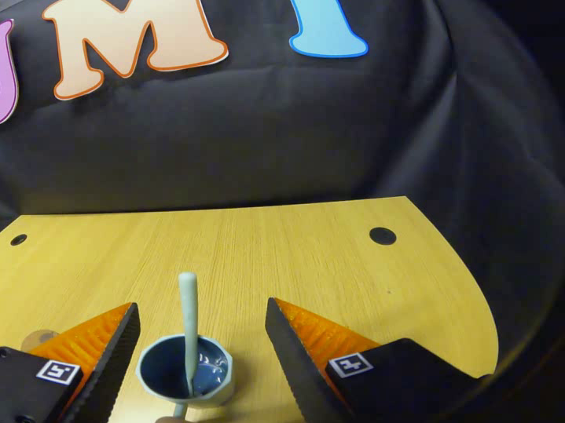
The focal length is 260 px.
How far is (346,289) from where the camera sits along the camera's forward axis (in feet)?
1.148

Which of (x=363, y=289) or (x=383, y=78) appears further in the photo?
(x=383, y=78)

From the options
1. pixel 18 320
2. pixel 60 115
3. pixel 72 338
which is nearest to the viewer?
pixel 72 338

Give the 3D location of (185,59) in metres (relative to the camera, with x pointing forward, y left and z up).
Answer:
(0.358, 0.153, 0.318)

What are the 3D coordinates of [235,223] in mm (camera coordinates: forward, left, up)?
(501, 94, -27)

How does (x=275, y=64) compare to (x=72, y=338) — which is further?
(x=275, y=64)

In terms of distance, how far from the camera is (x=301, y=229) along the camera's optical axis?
481mm

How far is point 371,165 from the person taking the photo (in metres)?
0.568

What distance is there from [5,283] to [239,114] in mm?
634

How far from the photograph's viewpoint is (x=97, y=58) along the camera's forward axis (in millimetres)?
299

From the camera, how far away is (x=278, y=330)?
0.132 m

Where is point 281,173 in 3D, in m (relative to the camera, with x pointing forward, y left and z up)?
(0.535, 0.000, 0.090)

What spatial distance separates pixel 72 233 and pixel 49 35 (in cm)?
54.5

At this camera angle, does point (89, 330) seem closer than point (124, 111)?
Yes

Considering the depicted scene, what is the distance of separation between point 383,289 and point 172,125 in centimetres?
49.1

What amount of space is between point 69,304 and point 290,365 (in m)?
0.380

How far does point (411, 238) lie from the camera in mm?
448

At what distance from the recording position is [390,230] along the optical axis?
1.554 ft

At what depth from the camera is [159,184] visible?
0.495 metres

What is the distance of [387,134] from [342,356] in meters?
0.562

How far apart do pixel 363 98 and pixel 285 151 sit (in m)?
0.219

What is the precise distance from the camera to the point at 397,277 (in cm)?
36.5

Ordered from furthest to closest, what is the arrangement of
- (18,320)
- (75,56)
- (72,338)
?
(75,56)
(18,320)
(72,338)
